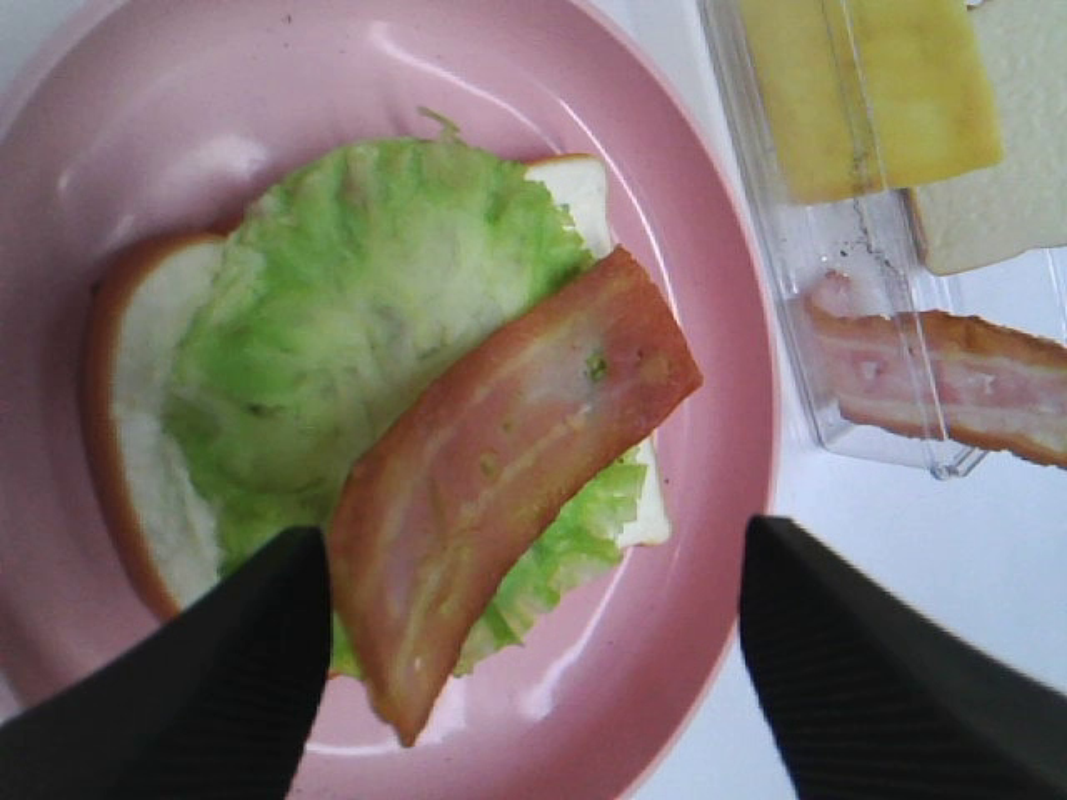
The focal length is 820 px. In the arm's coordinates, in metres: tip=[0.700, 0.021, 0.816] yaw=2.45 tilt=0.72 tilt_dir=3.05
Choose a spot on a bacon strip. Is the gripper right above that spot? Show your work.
Bacon strip: at (472, 474)
Going straight down, the gripper lands at: (398, 535)
Offset right in the picture ≈ 0.021 m
Offset up in the picture ≈ 0.009 m
Picture right, in the arm's axes = (cos(yaw), sin(yaw)) = (cos(2.45), sin(2.45)) = (-0.770, 0.638)
Picture up, in the arm's axes = (-sin(yaw), cos(yaw)) = (-0.638, -0.770)
Move = offset right × picture right + offset up × picture up = 0.021 × (-0.770, 0.638) + 0.009 × (-0.638, -0.770) = (-0.022, 0.006) m
Goal = tip + move = (0.700, 0.021) + (-0.022, 0.006) = (0.678, 0.027) m
Length of the move = √((-0.022)² + 0.006²) = 0.023 m
Lined up (within 0.02 m)? 0.023 ≥ 0.02, so no
